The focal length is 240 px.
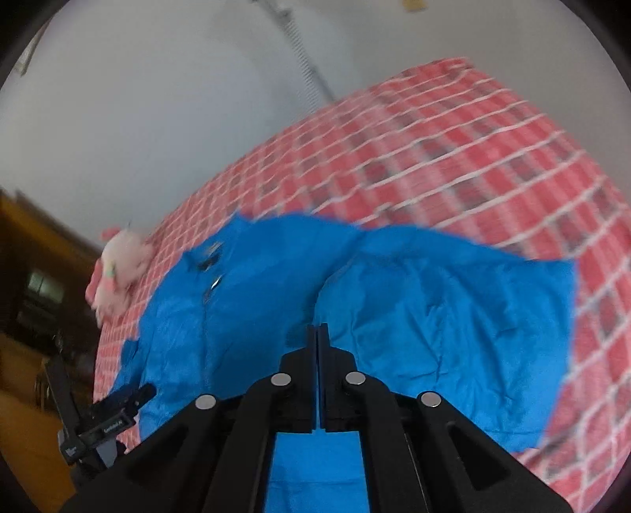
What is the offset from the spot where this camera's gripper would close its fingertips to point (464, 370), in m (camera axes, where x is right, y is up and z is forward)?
(0.114, -0.042, 0.020)

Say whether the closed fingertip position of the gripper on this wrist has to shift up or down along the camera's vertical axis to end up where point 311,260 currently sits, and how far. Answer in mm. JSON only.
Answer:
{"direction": "up", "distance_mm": 47}

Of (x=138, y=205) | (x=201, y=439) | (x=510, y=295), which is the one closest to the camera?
(x=201, y=439)

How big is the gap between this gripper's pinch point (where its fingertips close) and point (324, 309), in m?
0.095

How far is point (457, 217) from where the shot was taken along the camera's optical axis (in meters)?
0.231

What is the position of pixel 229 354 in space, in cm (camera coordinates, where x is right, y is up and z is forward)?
(-11.0, -10.9, 28.3)

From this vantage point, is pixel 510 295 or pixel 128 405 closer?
pixel 510 295

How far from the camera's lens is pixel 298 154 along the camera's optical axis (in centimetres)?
44.4

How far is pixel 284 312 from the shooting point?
0.270 meters

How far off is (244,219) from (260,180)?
10.9cm

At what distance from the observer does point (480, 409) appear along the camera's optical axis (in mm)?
132

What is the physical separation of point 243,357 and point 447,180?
13.07 inches

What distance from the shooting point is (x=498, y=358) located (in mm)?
140

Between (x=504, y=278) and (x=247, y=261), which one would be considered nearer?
(x=504, y=278)

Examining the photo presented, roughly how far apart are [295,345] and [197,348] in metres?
0.179

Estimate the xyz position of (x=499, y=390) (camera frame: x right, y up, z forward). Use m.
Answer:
(0.144, -0.095, 0.130)

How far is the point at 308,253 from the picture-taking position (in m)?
0.292

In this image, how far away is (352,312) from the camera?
213 mm

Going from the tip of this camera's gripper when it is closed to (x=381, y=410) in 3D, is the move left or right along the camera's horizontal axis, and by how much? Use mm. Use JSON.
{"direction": "right", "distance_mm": 17}

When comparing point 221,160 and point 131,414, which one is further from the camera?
point 221,160

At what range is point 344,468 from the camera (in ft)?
0.511

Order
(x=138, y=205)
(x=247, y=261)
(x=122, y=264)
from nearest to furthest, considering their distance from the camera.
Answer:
(x=247, y=261)
(x=122, y=264)
(x=138, y=205)

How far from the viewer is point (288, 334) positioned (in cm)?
25.5

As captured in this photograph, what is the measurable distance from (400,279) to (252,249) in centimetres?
21.7

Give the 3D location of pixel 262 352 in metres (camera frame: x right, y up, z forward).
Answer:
(-0.060, -0.095, 0.260)

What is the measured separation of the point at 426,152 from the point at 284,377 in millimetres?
340

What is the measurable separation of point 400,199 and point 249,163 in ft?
1.348
